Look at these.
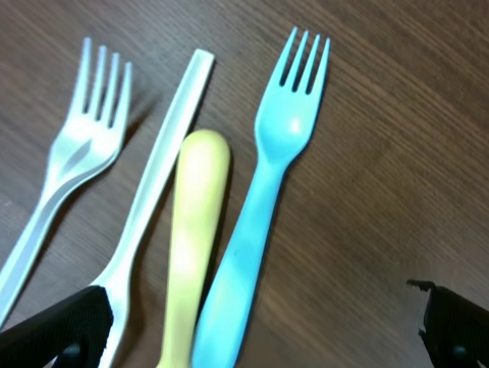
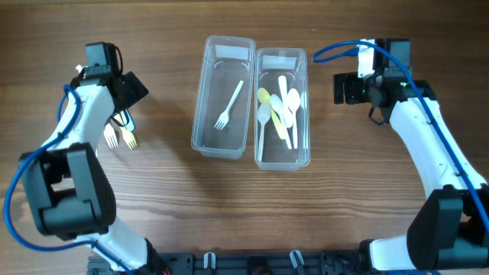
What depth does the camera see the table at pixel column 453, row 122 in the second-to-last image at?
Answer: The camera depth at the table at pixel column 453, row 122 in the second-to-last image is 5.8 in.
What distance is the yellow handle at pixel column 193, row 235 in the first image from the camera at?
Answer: The picture puts the yellow handle at pixel column 193, row 235 in the first image at a depth of 5.8 in.
